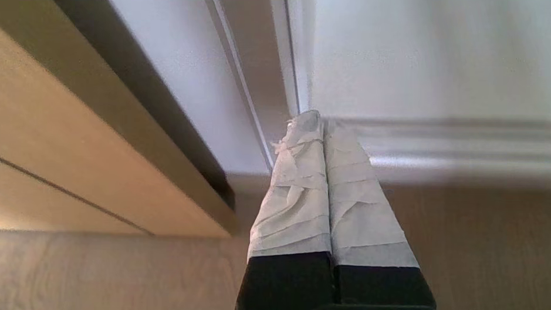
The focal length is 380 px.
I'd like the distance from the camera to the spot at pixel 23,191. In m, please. 0.503 meters
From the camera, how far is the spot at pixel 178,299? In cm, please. 72.2 centimeters
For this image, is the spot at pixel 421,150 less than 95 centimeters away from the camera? yep
